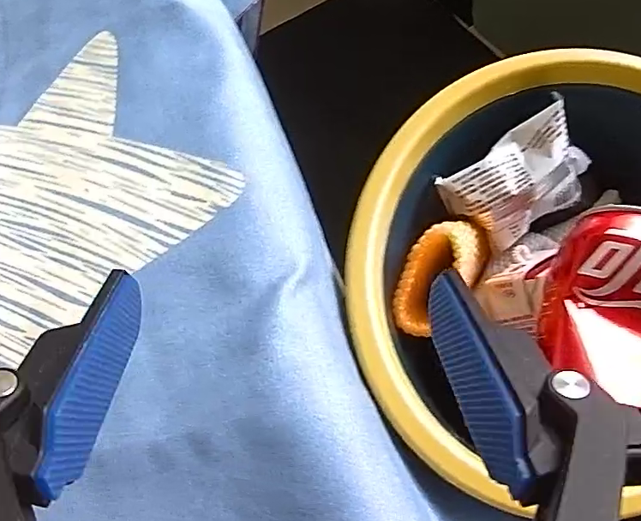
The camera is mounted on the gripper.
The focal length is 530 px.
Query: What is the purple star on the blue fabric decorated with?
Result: The star is not purple; it is cream-coloured with dark streaks.
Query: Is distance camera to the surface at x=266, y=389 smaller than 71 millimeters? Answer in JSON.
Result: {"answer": false}
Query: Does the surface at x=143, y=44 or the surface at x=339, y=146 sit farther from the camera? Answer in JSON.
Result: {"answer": "surface at x=339, y=146"}
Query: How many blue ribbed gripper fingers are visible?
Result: Two.
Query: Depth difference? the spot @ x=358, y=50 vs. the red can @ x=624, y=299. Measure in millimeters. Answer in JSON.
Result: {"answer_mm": 923}
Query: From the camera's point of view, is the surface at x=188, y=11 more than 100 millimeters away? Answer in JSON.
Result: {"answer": true}
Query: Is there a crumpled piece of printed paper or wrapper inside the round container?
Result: Yes, there is.
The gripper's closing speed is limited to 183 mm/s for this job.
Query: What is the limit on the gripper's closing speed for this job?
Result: 183 mm/s.
